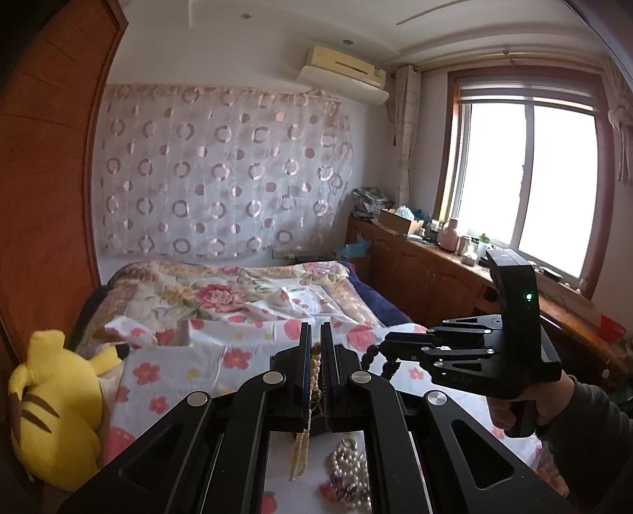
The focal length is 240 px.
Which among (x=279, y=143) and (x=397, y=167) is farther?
(x=397, y=167)

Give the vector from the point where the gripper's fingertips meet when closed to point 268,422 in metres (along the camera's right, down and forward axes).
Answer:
(-0.015, 0.014, -0.064)

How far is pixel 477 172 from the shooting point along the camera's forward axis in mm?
1612

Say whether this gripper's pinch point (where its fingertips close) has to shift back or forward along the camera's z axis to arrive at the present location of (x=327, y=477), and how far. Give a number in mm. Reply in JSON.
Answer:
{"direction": "forward", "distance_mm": 88}

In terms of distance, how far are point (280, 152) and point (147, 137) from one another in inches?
45.39

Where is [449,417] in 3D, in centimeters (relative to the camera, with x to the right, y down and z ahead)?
(4.0, 4.5, 5.5)

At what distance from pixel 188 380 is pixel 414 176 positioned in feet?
7.70

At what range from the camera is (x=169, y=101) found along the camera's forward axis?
132.0cm

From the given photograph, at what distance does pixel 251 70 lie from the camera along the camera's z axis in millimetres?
1482

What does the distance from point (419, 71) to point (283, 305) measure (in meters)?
2.49

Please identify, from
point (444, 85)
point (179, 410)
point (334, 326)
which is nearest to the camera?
point (179, 410)

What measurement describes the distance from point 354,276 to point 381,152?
59.62 inches

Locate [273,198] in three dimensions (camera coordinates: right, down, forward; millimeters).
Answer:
(-369, -612, 2028)

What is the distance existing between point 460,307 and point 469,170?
1.23 meters

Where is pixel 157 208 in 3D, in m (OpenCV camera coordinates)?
(-1.290, -0.487, 1.631)

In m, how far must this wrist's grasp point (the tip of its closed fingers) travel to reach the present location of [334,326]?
0.71

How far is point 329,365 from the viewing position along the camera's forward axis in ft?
0.30

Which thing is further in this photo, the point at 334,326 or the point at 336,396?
the point at 334,326

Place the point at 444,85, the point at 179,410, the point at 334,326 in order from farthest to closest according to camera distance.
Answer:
the point at 444,85, the point at 334,326, the point at 179,410

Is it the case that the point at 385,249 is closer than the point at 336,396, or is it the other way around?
the point at 336,396

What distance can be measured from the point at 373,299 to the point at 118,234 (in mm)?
2036

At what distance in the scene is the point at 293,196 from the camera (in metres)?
2.08

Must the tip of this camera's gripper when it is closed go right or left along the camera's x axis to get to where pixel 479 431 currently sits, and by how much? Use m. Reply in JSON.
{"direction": "right", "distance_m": 0.048}

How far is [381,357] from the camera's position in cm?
46.3

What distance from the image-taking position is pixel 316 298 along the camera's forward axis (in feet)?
3.99

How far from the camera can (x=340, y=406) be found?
0.233 ft

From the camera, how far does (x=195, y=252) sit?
6.269 ft
